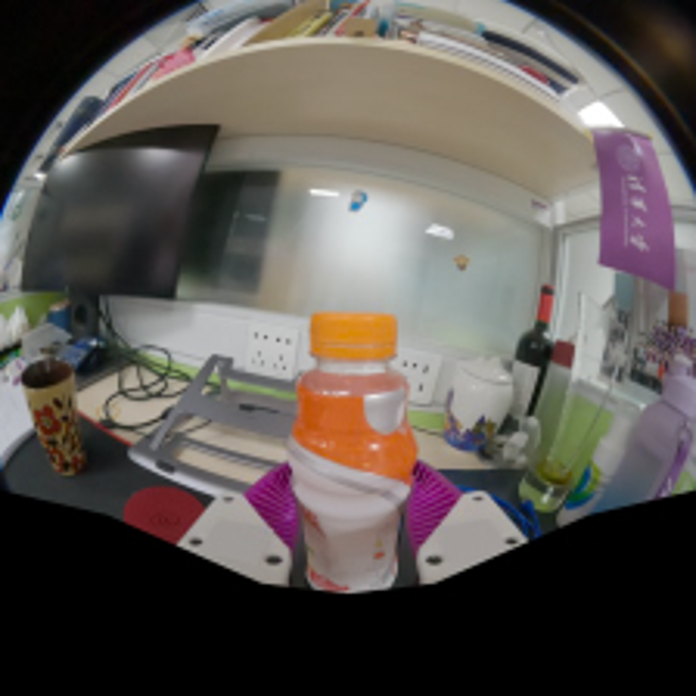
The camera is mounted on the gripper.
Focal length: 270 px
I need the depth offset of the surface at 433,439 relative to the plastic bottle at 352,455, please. about 29.8 cm
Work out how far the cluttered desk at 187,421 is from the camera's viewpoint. about 31.7 cm
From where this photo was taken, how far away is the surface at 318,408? about 9.7 cm
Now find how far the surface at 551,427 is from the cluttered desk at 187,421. about 49.5 cm
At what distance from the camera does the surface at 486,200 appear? about 37.0 cm
